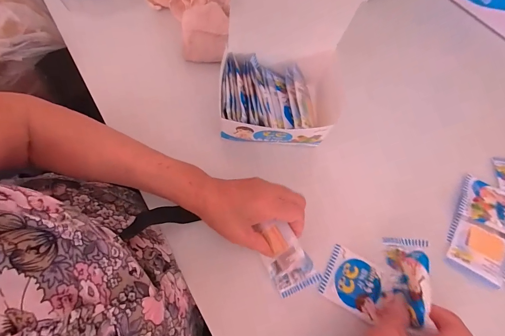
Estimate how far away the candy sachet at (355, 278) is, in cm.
34.9
